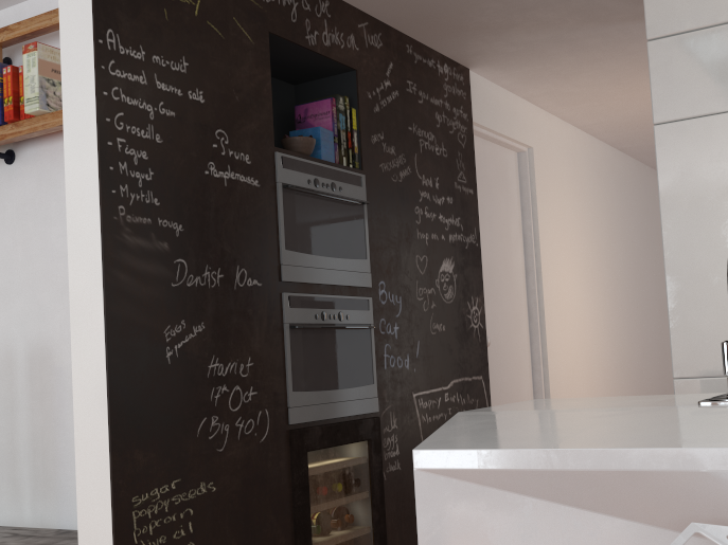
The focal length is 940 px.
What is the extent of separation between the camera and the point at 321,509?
11.1 feet

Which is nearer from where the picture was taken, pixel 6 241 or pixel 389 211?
pixel 6 241

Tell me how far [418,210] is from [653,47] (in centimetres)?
129

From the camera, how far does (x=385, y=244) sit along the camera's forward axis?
395 centimetres

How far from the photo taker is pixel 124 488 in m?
2.63

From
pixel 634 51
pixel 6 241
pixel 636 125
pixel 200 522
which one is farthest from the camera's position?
pixel 636 125

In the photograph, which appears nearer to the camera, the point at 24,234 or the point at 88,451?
the point at 88,451

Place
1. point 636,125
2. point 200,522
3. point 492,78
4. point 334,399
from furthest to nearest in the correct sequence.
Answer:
point 636,125 > point 492,78 > point 334,399 > point 200,522

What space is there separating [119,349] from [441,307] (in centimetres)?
195

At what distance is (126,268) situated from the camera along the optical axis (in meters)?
2.73

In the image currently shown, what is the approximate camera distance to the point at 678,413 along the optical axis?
5.79 ft

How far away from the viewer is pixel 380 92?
4.05m

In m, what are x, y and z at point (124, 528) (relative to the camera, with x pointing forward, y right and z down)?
(2.62, -0.66, 0.71)

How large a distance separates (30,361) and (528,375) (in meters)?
2.81

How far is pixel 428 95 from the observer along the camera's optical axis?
442cm

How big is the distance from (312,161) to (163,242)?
86 cm

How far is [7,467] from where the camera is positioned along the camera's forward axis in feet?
12.0

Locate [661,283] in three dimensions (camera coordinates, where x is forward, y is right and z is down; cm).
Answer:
(765, 246, 9)

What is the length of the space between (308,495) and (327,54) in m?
1.70

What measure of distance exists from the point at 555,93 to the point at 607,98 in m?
0.38

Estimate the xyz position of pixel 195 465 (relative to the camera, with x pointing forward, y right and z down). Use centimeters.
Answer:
(288, -51, 59)

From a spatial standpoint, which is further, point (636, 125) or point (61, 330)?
point (636, 125)

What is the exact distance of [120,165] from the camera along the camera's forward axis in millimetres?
2750
